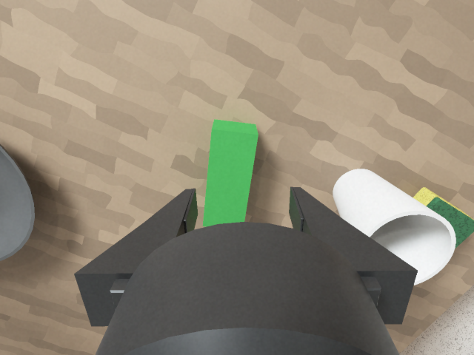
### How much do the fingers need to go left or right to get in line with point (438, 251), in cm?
right by 14.5

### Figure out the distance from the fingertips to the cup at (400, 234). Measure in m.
0.167

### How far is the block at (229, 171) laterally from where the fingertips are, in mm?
left by 11

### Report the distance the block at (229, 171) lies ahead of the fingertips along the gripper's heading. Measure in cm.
8.4

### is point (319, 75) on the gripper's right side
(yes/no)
yes

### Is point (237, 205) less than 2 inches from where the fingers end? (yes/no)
no

